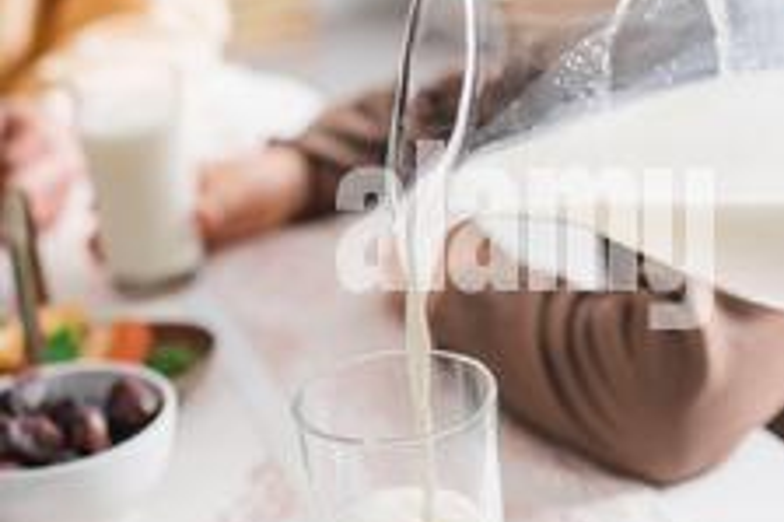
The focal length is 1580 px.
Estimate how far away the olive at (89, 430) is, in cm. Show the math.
Edges: (89, 405), (89, 456)
Actual size ≈ 2.6 cm
Size in the image = 456 - 405 = 51 px
Distance from the camera = focal length × actual size / size in the image = 1580 × 2.6 / 51 = 80.5 cm
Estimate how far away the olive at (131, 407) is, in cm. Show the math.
Edges: (124, 377), (124, 442)
Actual size ≈ 3.5 cm
Size in the image = 442 - 377 = 65 px
Distance from the camera = focal length × actual size / size in the image = 1580 × 3.5 / 65 = 85.1 cm
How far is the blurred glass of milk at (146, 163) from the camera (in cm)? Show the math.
Edges: (127, 64), (155, 293)
Actual size ≈ 17.0 cm
Size in the image = √((155 - 127)² + (293 - 64)²) = 231 px
Distance from the camera = focal length × actual size / size in the image = 1580 × 17.0 / 231 = 116.3 cm
